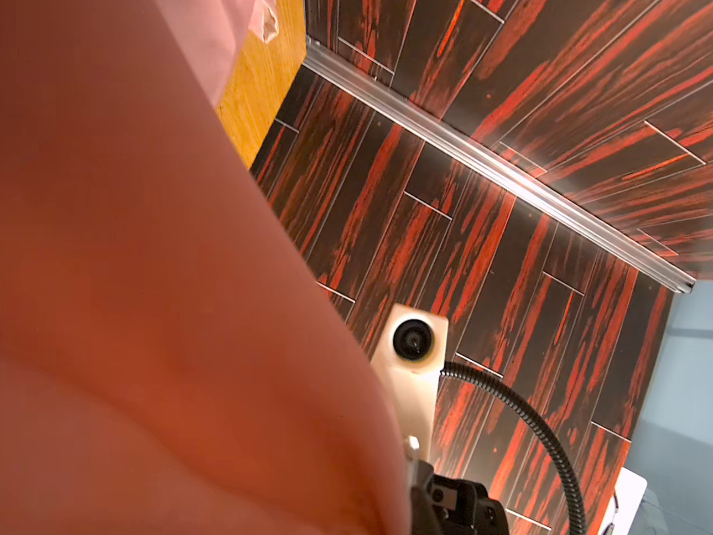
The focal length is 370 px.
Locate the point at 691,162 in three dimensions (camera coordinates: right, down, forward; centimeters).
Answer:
(47.3, -13.8, 49.3)

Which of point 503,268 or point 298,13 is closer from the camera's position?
point 298,13

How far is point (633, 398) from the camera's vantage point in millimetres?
742

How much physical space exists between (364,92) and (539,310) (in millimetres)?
538

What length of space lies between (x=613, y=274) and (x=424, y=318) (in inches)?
30.96

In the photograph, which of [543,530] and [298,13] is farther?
[543,530]

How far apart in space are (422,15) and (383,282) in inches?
15.83

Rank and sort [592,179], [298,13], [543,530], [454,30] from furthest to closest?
[543,530] > [592,179] > [298,13] > [454,30]

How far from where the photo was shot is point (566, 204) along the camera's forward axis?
0.744 metres

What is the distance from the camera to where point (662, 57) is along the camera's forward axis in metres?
0.396

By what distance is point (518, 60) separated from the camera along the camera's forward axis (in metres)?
0.507

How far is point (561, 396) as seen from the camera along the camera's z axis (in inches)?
28.71

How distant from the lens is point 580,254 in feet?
2.523

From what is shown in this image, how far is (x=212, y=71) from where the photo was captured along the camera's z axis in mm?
257

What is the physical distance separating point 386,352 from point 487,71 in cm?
51.1

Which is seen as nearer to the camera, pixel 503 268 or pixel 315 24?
pixel 315 24

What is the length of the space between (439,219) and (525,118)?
22.7 centimetres

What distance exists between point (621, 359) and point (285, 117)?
83.8 cm

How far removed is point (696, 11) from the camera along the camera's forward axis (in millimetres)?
344

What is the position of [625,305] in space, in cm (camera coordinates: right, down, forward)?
(59.7, 7.8, 76.6)

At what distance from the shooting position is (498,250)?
752 millimetres

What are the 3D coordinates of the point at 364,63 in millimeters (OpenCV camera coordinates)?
(21, -339, 701)

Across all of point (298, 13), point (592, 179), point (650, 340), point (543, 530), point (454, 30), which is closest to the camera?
point (454, 30)
